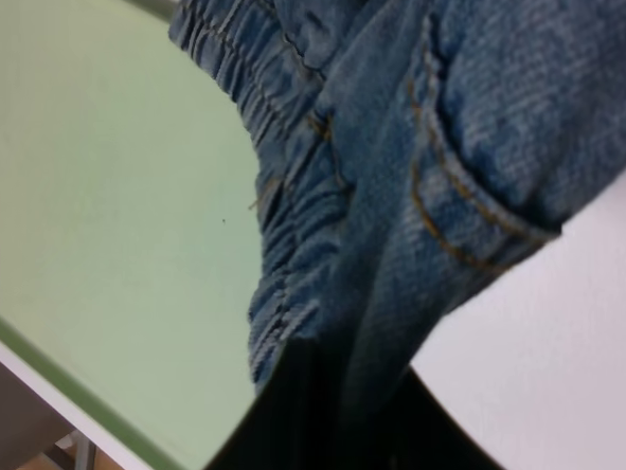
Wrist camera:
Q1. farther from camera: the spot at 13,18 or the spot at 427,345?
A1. the spot at 13,18

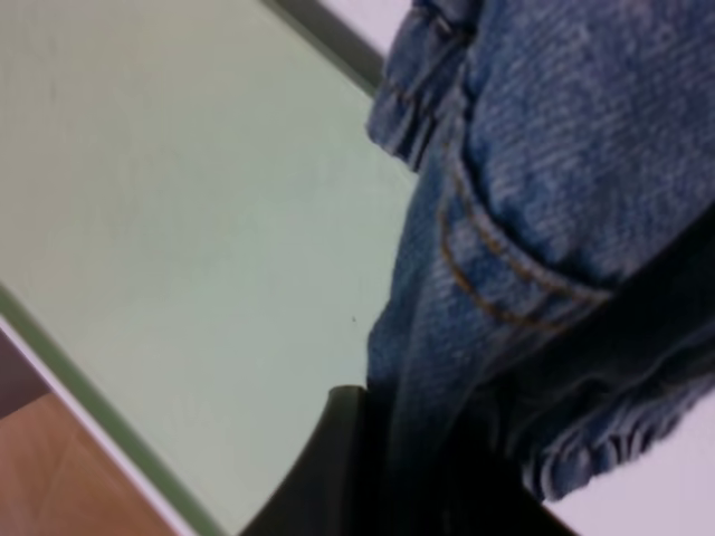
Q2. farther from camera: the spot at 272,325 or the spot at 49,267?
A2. the spot at 49,267

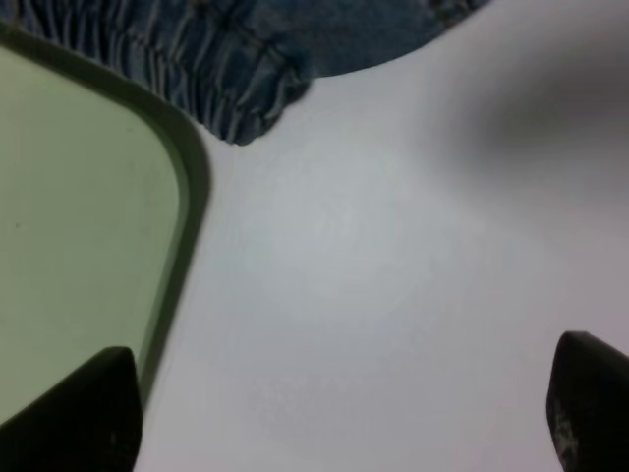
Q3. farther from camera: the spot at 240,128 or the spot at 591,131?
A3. the spot at 240,128

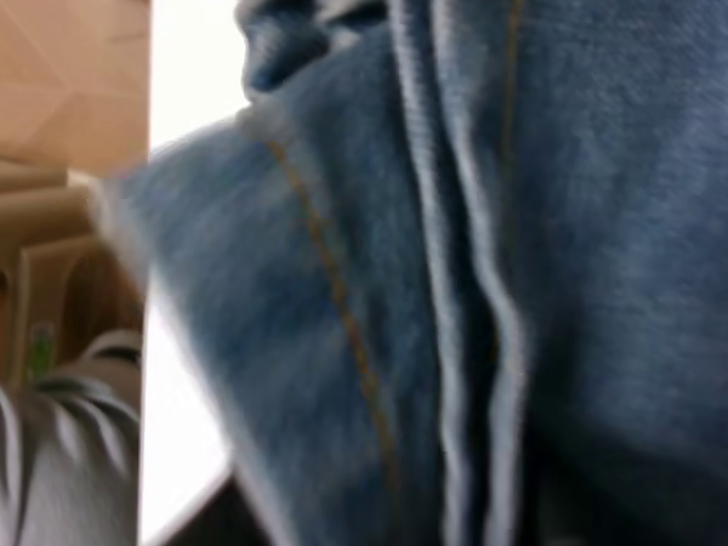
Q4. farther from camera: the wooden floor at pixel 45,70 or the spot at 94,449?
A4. the wooden floor at pixel 45,70

